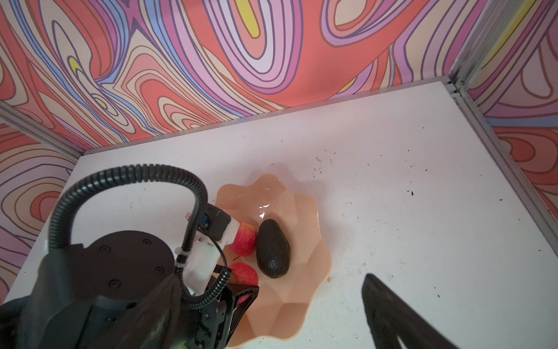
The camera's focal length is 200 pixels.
Prompt: Is the avocado less broad than 100mm?
Response: Yes

Prompt: What should the robot do to move the avocado located at (272, 242) to where the bowl located at (260, 201) is? Give the distances along the camera's left/right, up/down and forward/back. (Unit: mm)
Response: Left by 22mm / up by 54mm / forward by 72mm

